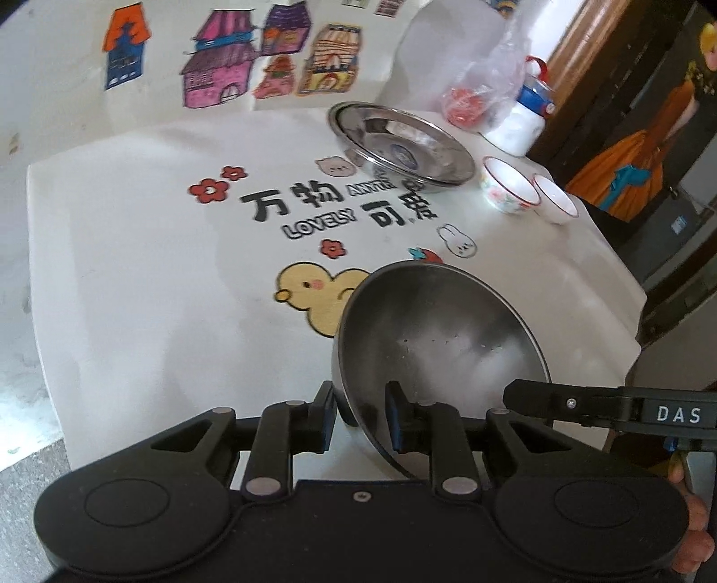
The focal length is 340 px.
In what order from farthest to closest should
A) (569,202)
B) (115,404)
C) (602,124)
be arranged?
(602,124) > (569,202) > (115,404)

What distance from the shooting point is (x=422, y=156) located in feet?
1.160

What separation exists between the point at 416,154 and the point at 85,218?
1.105ft

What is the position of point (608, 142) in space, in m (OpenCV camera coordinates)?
(0.707, -0.477, 0.672)

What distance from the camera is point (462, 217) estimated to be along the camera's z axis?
0.328 m

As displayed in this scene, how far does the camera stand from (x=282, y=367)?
175 mm

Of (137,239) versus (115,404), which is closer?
(115,404)

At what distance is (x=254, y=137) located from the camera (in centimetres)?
28.5

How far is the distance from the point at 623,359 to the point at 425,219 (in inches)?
11.37

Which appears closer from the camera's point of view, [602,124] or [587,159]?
[602,124]

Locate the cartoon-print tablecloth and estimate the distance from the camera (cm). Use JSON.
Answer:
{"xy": [134, 250], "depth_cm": 17.7}

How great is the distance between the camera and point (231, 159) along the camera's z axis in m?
0.255

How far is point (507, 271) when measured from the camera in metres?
0.302

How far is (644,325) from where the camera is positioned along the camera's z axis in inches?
70.50

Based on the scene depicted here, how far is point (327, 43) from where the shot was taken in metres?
0.295

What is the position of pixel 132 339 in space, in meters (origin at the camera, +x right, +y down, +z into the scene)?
(-0.123, 0.016, 0.150)

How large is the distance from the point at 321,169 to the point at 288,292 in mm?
145

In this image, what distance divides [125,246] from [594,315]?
0.457 m
